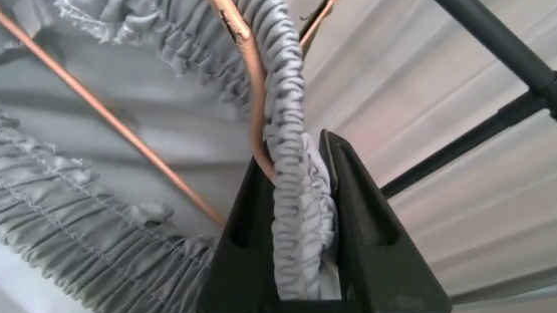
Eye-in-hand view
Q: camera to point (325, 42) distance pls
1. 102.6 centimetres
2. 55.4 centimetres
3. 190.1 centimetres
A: 1
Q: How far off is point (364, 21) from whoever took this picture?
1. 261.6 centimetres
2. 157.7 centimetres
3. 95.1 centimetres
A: 3
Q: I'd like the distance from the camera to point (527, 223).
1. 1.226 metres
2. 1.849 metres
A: 1
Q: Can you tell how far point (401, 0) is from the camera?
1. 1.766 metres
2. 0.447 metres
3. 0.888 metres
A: 3
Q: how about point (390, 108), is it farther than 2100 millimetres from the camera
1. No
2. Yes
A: 1
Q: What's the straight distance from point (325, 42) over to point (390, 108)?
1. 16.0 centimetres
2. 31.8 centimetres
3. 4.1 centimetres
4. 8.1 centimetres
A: 2
